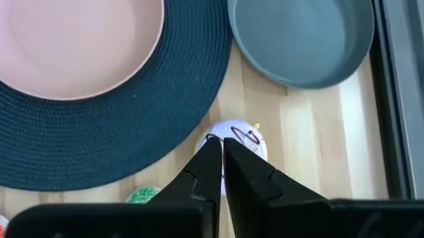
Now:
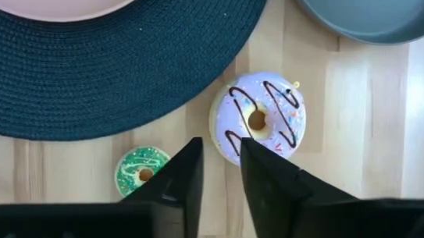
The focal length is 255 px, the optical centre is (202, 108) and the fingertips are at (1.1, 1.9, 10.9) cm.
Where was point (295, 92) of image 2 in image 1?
[256, 132]
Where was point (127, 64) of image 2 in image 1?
[126, 124]
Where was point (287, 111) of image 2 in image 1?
[251, 147]
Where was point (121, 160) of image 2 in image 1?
[127, 199]
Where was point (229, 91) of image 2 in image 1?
[206, 137]
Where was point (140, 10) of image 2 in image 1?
[134, 82]
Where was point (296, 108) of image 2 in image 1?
[257, 144]
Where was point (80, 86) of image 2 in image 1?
[91, 144]
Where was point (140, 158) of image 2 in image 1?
[142, 196]
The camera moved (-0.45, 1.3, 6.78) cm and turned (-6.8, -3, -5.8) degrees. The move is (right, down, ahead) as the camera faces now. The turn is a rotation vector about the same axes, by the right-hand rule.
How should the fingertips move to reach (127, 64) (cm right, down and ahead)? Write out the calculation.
In image 1: (126, 124)
Lens distortion: small
Without the rotation = (126, 124) rotated by (6.8, 3, 5.8) degrees = (141, 87)
Shift in y = 87 - 64 = 23 px
Pixels from centre = 87 - 108 = -21 px
Depth = (focal length * move down - pixels from centre * move ahead) / shift = (255 * 1.3 - (-21) * 6.78) / 23 = (331.5 - (-142.38)) / 23 = 473.88 / 23 = 20.6 cm
Right of the camera = (x - centre x) * depth / focal length = (127 - 202) * 20.6 / 255 = -6.1 cm
Down from the camera = (y - centre y) * depth / focal length = (64 - 108) * 20.6 / 255 = -3.6 cm
Offset = (right, down, depth) - fingertips = (-6.1, -3.6, 20.6) - (1.1, 1.9, 10.9) = (-7.2, -5.5, 9.7) cm
Would the fingertips close on that exact spot? no
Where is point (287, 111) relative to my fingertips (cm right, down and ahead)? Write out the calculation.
In image 1: (251, 147)
Lens distortion: small
Without the rotation = (251, 147) rotated by (6.8, 3, 5.8) degrees = (262, 122)
Shift in x = 262 - 287 = -25 px
Pixels from centre = 262 - 202 = 60 px
Depth = (focal length * move right - pixels from centre * move ahead) / shift = (255 * (-0.45) - 60 * 6.78) / (-25) = (-114.75 - 406.8) / (-25) = -521.55 / (-25) = 20.9 cm
Right of the camera = (x - centre x) * depth / focal length = (287 - 202) * 20.9 / 255 = 7.0 cm
Down from the camera = (y - centre y) * depth / focal length = (111 - 108) * 20.9 / 255 = 0.2 cm
Offset = (right, down, depth) - fingertips = (7.0, 0.2, 20.9) - (1.1, 1.9, 10.9) = (5.9, -1.7, 10.0) cm
Would the fingertips close on that exact spot? no
